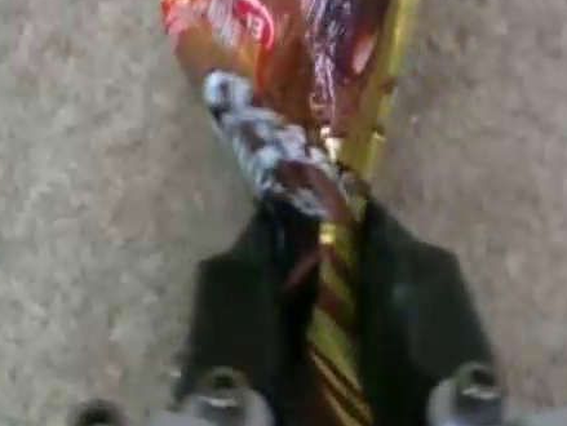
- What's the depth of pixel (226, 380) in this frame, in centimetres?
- around 8.2 cm
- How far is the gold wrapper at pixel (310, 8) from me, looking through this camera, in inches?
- around 4.4 in
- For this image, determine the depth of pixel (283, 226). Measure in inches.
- around 4.3 in
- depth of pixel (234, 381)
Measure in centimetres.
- around 8.1 cm
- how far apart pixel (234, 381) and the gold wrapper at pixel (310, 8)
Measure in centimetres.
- around 5.4 cm
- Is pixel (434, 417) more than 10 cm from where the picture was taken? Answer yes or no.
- no
